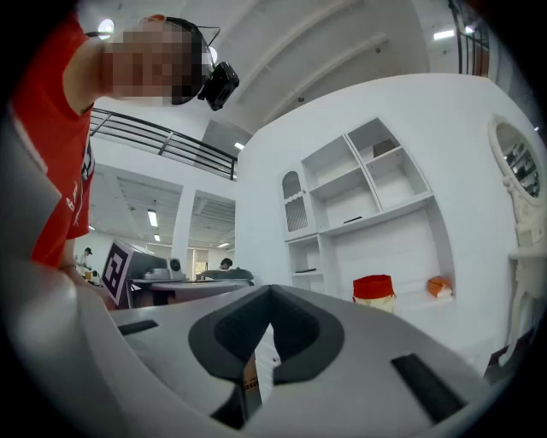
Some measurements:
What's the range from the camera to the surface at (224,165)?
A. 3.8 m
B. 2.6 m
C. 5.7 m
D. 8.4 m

B

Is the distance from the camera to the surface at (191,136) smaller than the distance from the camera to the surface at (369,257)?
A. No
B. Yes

A

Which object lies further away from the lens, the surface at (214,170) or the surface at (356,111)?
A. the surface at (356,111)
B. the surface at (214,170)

B

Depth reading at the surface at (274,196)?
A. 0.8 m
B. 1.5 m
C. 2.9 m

B

